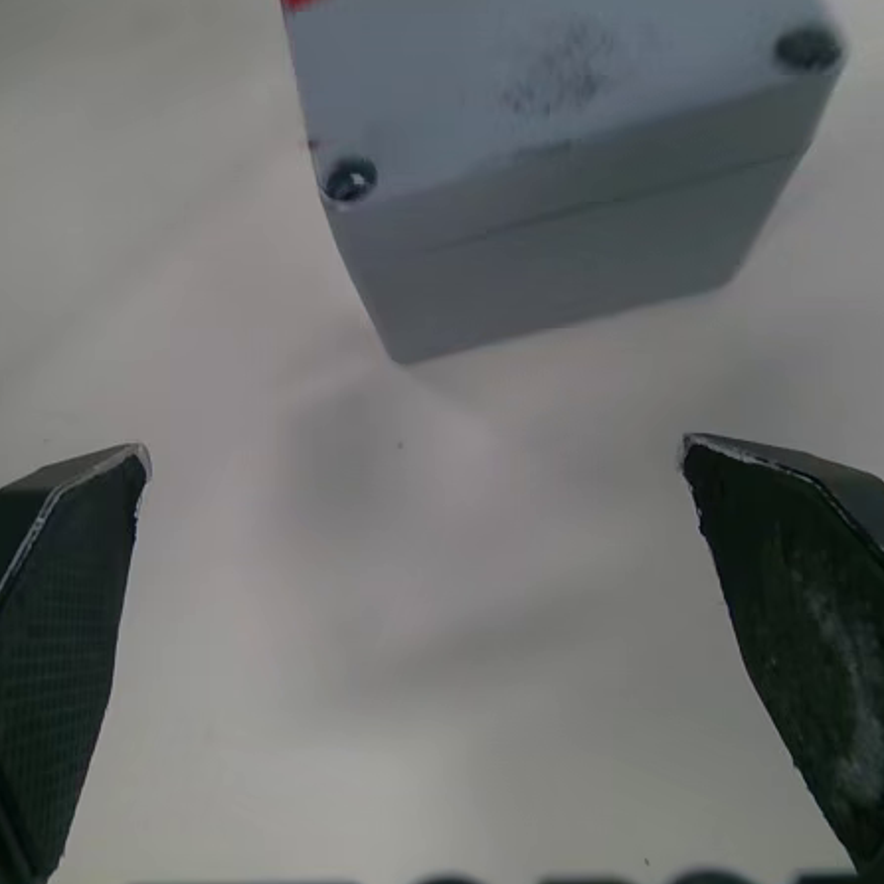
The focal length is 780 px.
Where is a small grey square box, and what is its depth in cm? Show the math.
Position in the image: (560, 135)
Edges: (312, 161), (840, 58)
Apparent size = √((840 − 312)² + (161 − 58)²) = 538 px
Actual size ≈ 7.0 cm
Distance from the camera = focal length × actual size ÷ apparent size = 780 × 7.0 ÷ 538 = 10.1 cm
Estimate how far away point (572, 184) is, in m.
0.110
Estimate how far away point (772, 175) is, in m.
0.114
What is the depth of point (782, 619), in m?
0.079
